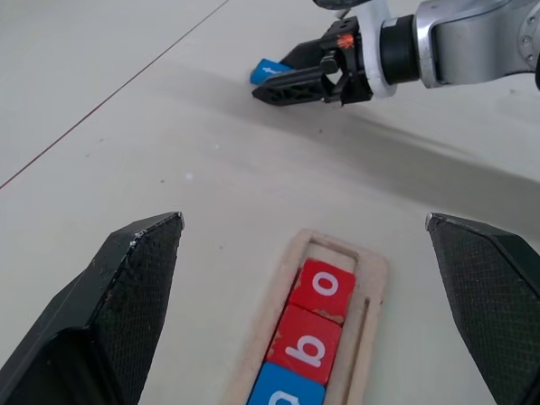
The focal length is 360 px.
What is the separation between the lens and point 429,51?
234 millimetres

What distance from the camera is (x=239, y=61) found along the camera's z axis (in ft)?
1.076

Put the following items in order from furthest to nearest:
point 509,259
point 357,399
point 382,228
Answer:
point 382,228, point 357,399, point 509,259

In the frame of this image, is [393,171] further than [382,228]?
Yes

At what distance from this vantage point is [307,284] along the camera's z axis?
19.7cm

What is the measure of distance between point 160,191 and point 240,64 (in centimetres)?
15.6

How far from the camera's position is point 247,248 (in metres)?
0.219

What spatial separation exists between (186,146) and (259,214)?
0.077 meters

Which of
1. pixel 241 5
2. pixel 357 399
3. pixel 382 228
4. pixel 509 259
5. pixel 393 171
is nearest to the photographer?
pixel 509 259

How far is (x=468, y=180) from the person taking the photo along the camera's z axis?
0.280 metres

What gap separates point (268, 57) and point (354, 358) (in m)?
0.271

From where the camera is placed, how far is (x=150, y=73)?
0.302m

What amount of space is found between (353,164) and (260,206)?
0.275ft

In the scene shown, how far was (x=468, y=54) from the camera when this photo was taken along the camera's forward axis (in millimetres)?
226

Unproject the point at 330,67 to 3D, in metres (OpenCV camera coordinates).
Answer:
(0.045, -0.101, 0.263)

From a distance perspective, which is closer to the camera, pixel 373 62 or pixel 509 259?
pixel 509 259

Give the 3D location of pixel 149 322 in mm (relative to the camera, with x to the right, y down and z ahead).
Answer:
(-26, 26, 77)

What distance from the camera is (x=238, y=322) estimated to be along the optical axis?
19.0 centimetres

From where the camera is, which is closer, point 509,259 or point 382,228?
point 509,259

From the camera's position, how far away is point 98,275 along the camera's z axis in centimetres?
6.5

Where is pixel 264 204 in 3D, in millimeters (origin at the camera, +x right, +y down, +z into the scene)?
(-4, 1, 241)

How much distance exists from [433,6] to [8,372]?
0.280m

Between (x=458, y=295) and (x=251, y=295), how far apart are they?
0.131 meters
